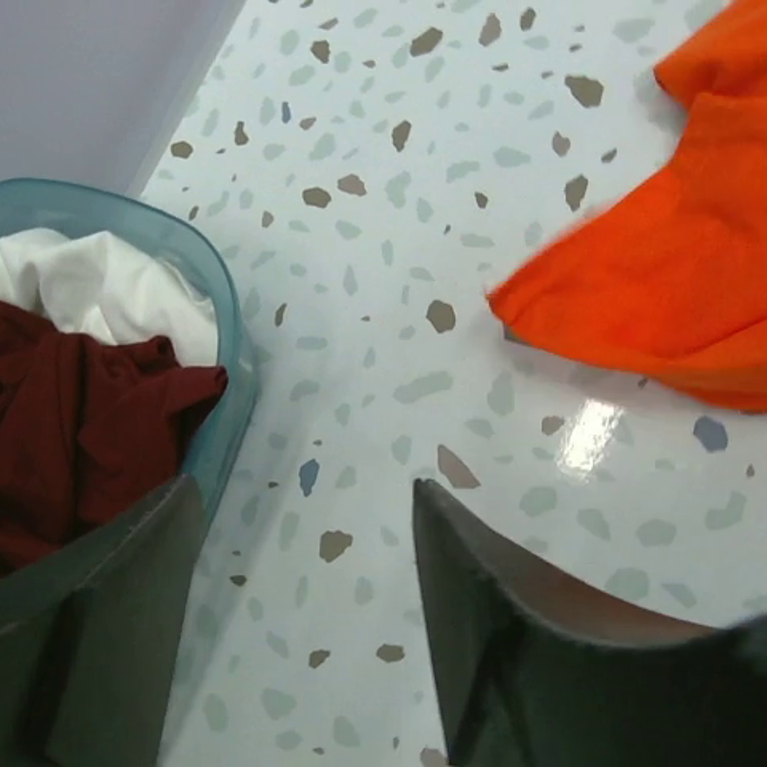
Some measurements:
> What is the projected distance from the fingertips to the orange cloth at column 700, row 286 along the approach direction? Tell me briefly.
About 13.2 cm.
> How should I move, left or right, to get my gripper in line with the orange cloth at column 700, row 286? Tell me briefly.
My answer: right.
